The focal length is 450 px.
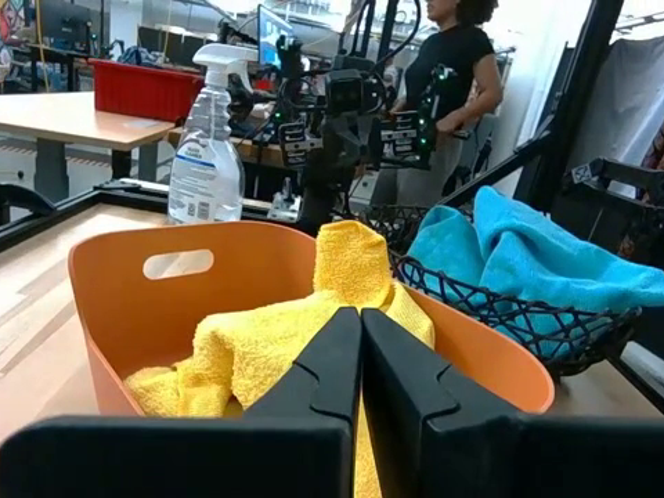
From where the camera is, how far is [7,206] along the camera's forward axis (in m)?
0.611

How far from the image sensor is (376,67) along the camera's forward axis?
0.619 m

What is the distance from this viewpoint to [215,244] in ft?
1.244

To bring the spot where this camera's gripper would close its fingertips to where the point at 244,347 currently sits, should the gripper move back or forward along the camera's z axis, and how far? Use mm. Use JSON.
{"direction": "forward", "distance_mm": 148}

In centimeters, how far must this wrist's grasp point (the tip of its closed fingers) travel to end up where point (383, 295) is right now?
20.4

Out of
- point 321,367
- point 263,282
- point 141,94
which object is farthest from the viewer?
point 141,94

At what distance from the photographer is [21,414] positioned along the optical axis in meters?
0.309

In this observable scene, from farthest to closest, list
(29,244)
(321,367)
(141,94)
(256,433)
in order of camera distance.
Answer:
1. (141,94)
2. (29,244)
3. (321,367)
4. (256,433)

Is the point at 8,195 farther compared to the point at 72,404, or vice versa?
the point at 8,195

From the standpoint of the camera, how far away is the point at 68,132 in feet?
4.609

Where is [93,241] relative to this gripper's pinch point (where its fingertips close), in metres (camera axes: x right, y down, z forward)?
(-0.167, -0.025, 0.184)

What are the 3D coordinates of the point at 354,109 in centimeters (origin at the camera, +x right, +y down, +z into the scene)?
(2.9, -18.0, 58.3)

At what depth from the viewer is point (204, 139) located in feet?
2.167

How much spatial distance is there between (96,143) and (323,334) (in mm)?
1560

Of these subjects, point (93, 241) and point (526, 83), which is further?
point (526, 83)

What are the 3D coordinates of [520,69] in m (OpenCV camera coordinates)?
(1.505, -1.429, 3.595)

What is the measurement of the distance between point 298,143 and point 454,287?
0.972ft

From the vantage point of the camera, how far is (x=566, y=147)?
706 millimetres

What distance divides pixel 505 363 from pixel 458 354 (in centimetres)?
3.3

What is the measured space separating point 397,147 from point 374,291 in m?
0.344

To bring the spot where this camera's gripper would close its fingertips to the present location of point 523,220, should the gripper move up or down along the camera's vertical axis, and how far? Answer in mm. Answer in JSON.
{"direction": "up", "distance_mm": 48}

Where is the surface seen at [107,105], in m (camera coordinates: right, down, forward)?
(-1.012, -0.644, 1.986)

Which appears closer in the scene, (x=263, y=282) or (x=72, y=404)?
(x=72, y=404)

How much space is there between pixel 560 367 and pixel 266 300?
30.0 centimetres

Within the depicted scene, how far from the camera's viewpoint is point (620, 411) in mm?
443

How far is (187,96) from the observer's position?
6.593ft

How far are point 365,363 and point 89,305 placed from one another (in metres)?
0.268
